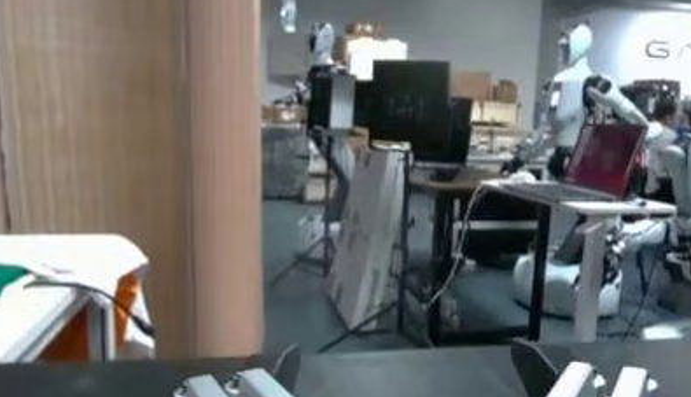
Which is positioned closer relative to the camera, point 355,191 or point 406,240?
point 406,240

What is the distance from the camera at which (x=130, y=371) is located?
0.56m

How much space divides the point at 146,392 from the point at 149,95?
4.535 ft

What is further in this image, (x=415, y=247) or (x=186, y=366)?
(x=415, y=247)

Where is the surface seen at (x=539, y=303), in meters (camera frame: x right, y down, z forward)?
(0.859, 0.462, 2.462)

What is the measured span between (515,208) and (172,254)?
2676mm

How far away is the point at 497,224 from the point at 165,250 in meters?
2.65

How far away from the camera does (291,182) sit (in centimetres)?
601.9

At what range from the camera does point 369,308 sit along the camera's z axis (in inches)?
103.29

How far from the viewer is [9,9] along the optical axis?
151.6 cm

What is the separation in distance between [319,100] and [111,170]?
1.55 meters

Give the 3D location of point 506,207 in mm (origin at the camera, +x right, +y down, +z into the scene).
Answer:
(1125, 62, 3930)

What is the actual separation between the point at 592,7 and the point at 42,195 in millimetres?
6313

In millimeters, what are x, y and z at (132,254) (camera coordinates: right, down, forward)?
(-399, 106, 1106)

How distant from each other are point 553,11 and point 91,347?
6.53 m

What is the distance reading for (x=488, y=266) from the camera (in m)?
3.85

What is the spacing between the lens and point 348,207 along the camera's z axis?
306.8 cm

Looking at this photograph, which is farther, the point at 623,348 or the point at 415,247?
the point at 415,247

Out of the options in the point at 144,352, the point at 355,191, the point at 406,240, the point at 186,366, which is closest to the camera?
the point at 186,366

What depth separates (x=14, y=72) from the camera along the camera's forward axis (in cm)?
154.3

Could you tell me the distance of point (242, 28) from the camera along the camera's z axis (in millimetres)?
1441

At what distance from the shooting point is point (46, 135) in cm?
161.0

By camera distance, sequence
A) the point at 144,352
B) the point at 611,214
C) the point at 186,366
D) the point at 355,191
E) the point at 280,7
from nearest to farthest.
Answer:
1. the point at 186,366
2. the point at 144,352
3. the point at 611,214
4. the point at 355,191
5. the point at 280,7
